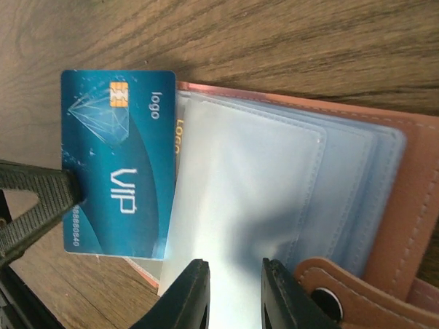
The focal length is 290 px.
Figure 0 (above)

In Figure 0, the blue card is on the left.
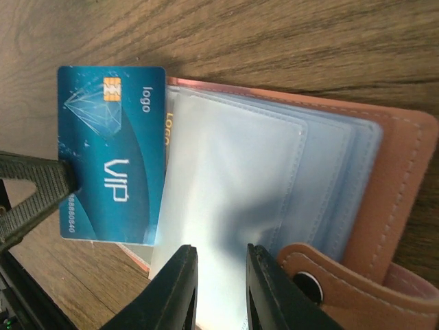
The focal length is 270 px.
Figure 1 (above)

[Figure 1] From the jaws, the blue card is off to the left as seen in the photo.
